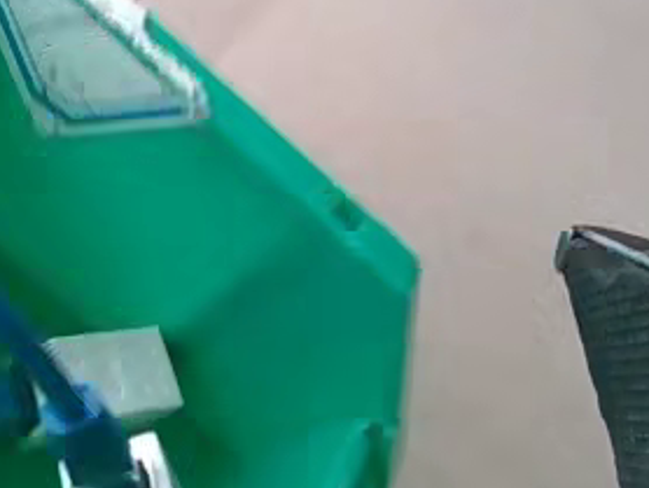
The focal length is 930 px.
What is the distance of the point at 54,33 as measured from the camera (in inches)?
6.26

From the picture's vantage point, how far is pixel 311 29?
33.2cm

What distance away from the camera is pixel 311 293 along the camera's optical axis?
0.18 m

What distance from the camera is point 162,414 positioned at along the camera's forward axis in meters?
0.20

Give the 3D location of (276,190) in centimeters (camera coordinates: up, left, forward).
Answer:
(1.0, 0.9, 16.8)

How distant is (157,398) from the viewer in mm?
195

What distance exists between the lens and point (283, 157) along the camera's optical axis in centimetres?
16.9

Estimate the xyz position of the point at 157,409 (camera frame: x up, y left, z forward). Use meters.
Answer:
(-0.035, 0.036, 0.194)

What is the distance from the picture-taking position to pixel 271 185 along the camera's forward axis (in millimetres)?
168

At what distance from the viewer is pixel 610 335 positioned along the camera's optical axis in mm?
97

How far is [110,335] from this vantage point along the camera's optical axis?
198 millimetres

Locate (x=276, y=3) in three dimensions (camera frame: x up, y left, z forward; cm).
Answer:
(8.6, 1.7, 32.8)
